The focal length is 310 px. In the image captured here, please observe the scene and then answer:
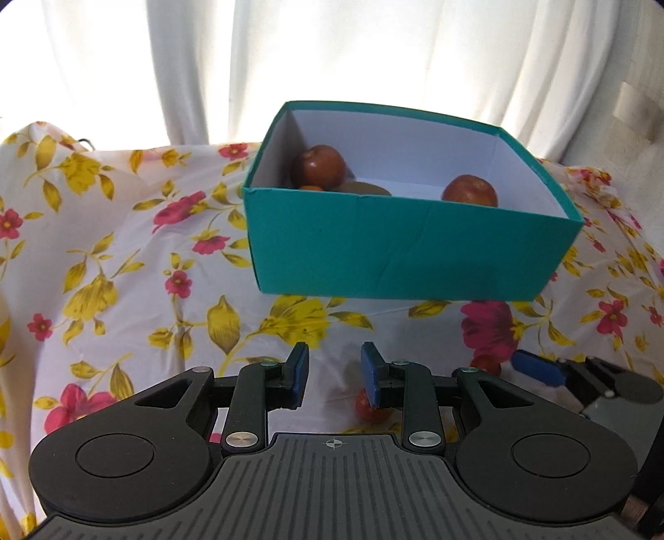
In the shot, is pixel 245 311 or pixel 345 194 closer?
pixel 345 194

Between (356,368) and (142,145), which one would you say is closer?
(356,368)

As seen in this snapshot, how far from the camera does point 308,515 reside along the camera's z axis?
4.2 centimetres

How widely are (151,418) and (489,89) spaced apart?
606mm

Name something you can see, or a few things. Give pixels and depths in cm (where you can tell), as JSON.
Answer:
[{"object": "small red fruit", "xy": [367, 405]}, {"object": "floral cloth", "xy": [125, 270], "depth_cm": 27.7}, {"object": "teal box", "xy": [411, 249], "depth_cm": 23.0}]

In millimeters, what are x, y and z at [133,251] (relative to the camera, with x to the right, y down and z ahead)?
(-227, -27, 301)

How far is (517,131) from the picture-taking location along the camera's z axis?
50.0 centimetres

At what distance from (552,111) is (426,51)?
338mm

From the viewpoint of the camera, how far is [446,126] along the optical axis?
34.6 centimetres

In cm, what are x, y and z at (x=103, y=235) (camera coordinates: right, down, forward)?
(-28.7, -4.8, 30.9)

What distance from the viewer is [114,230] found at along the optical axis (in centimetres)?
32.1

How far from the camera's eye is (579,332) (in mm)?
256

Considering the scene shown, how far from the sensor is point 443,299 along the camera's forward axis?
0.912ft

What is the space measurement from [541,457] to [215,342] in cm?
23.9

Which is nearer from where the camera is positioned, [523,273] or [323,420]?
[323,420]

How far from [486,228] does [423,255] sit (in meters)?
0.05

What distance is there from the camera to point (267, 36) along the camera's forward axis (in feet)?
1.06

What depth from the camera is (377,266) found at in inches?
9.64
